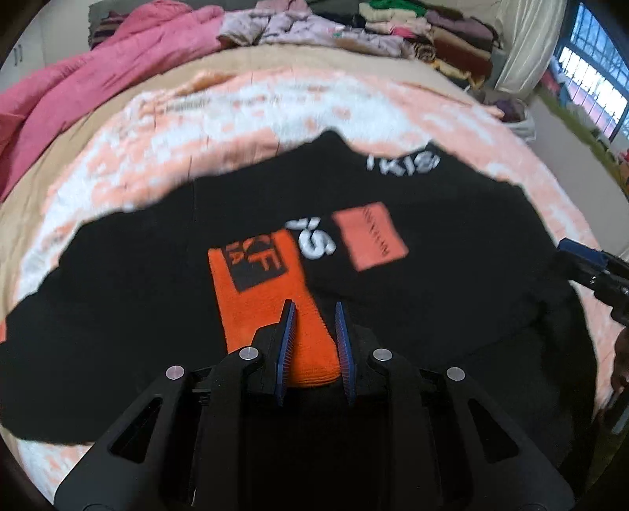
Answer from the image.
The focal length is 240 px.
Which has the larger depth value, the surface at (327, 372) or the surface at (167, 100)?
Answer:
The surface at (167, 100), by depth.
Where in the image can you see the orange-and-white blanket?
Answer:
(165, 130)
